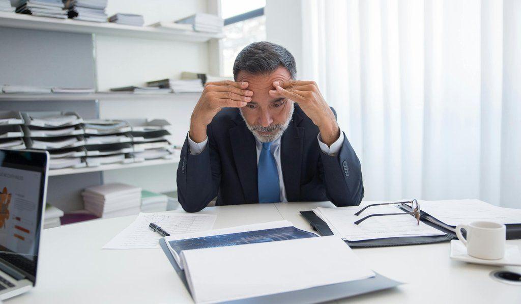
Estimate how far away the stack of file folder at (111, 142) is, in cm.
240.0
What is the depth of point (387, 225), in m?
1.15
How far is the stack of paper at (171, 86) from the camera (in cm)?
264.6
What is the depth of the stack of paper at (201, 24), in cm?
271.7
